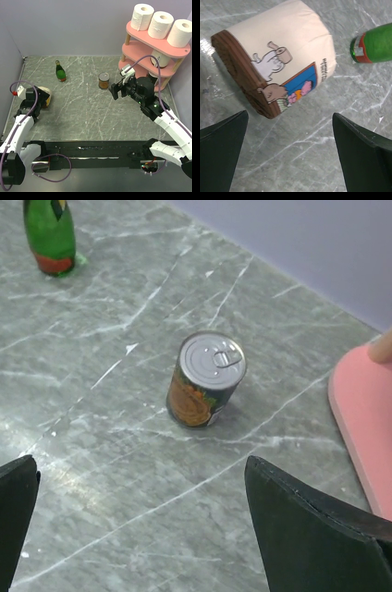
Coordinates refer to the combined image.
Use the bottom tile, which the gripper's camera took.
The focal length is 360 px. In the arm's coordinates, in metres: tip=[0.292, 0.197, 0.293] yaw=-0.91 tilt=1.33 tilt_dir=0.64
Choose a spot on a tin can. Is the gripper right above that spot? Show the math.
Tin can: at (207, 379)
Spot straight below the gripper: (131, 547)
Gap right in the picture ≈ 0.074 m
Gap up in the picture ≈ 0.155 m
Picture right, in the arm's axes = (cos(yaw), sin(yaw)) = (cos(-0.91), sin(-0.91)) = (0.614, -0.790)
Picture up, in the arm's axes = (-sin(yaw), cos(yaw)) = (0.790, 0.614)
Move = gap right × picture right + gap up × picture up = 0.074 × (0.614, -0.790) + 0.155 × (0.790, 0.614) = (0.168, 0.037) m
Goal = tip + move = (0.292, 0.197) + (0.168, 0.037) = (0.460, 0.234) m
Distance to move = √(0.168² + 0.037²) = 0.172 m
Lined up (within 0.02 m)? 0.172 ≥ 0.02, so no
